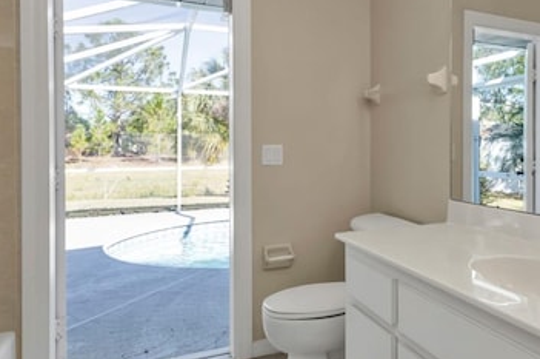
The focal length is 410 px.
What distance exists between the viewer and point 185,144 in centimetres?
558

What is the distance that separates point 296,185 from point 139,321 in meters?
1.59

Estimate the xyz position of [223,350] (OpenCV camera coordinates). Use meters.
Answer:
(-0.23, 0.99, 2.52)

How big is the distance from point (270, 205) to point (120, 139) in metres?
3.20

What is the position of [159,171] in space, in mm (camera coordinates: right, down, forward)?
(-1370, -119, 5810)

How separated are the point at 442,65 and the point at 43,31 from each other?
6.03 feet

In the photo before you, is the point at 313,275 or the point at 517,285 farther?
the point at 313,275

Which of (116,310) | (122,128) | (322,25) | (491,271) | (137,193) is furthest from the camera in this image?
(137,193)

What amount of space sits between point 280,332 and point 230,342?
79cm

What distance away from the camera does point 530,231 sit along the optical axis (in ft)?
4.39

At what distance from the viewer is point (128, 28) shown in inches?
188

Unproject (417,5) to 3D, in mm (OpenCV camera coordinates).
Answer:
(773, -909, 1975)

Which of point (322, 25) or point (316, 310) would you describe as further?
point (322, 25)

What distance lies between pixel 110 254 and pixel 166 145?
4.70 ft

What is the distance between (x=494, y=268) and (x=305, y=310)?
0.93 metres

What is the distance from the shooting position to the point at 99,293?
3802 mm

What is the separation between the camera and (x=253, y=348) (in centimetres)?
240

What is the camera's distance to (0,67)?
206cm

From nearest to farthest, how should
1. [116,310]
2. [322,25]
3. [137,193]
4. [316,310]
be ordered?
[316,310] < [322,25] < [116,310] < [137,193]

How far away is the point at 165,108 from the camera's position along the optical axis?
5357 mm

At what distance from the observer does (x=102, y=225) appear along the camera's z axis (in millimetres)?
6210

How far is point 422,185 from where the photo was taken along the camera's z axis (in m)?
1.99

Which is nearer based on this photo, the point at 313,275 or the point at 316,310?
the point at 316,310
